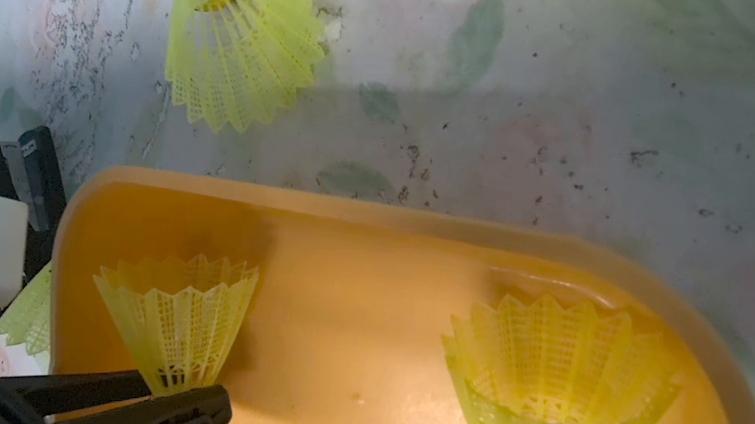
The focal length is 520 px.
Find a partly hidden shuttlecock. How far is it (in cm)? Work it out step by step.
Pixel: (247, 48)
Endpoints: (170, 26), (318, 41)
Size in pixels = √((318 − 170)² + (41 − 26)²) = 149 px
Actual size ≈ 5.8 cm
Distance = focal length × actual size ÷ size in pixels = 520 × 5.8 ÷ 149 = 20.2 cm
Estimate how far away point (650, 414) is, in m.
0.146
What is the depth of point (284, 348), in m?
0.243
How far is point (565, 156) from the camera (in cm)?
17.6
